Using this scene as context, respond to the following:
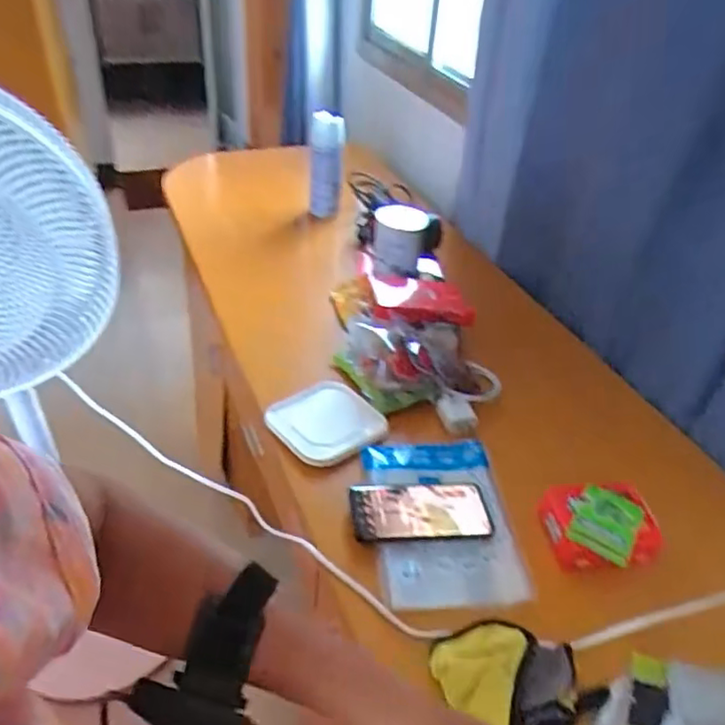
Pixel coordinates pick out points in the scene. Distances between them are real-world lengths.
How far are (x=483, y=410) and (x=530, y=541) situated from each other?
0.700ft

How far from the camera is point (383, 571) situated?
25.32 inches

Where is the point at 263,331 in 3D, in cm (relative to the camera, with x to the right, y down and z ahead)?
(-21.2, -6.7, 131.1)

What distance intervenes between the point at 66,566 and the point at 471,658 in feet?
1.281

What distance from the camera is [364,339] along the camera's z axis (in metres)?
0.885

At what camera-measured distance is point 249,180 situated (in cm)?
133.5

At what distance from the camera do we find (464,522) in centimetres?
68.6

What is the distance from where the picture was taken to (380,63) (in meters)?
1.405

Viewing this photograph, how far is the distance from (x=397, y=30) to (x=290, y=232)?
703 millimetres

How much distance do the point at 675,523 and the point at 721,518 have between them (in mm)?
56

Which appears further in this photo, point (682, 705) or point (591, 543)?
point (591, 543)

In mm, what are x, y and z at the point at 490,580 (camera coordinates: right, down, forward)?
(135, 231, 647)

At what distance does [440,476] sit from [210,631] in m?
0.440

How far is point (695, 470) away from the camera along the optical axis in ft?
2.793

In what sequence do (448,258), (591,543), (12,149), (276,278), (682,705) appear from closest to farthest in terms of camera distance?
(682,705)
(12,149)
(591,543)
(448,258)
(276,278)

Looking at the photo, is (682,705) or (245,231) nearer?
(682,705)

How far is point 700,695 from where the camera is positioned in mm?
354

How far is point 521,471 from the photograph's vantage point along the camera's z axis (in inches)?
37.49

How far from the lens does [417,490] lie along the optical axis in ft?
2.332

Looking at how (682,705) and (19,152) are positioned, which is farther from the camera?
(19,152)

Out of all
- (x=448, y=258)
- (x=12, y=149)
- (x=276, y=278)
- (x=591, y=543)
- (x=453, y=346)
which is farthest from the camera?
(x=276, y=278)

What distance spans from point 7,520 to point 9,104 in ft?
1.599

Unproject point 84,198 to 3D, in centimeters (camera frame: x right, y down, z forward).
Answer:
(-28.2, -16.6, 62.1)
